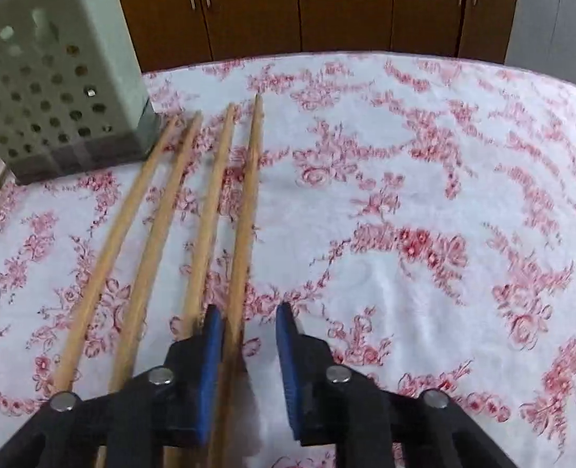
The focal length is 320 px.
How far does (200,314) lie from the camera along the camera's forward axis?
0.132 meters

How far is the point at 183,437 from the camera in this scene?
0.063 m

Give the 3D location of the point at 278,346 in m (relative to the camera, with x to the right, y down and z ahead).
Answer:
(-0.003, 0.041, 0.114)

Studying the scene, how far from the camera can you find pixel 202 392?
0.074 m

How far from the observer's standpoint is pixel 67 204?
174 millimetres

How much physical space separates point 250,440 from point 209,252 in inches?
3.46

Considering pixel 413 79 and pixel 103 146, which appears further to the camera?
pixel 413 79

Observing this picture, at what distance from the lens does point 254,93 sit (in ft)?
0.791

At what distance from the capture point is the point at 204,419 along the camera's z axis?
6.9cm

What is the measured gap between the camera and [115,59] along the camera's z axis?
147mm

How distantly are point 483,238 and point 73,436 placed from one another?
190 millimetres

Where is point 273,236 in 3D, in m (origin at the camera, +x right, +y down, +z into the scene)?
(-0.007, 0.001, 0.157)

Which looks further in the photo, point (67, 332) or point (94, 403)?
point (67, 332)

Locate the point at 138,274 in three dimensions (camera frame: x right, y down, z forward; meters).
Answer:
(-0.069, 0.019, 0.139)

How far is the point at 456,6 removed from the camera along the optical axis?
3.495 feet

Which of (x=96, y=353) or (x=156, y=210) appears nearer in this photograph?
(x=96, y=353)

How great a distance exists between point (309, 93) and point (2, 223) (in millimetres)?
259

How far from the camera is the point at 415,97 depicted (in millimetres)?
241

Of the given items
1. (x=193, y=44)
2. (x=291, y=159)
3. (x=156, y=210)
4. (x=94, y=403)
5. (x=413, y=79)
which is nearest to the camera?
(x=94, y=403)

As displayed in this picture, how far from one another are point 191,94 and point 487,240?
24.2 cm

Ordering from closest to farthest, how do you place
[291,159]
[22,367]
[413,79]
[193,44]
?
[22,367]
[291,159]
[413,79]
[193,44]

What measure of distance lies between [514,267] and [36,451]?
0.204 meters

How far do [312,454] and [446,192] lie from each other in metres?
0.153
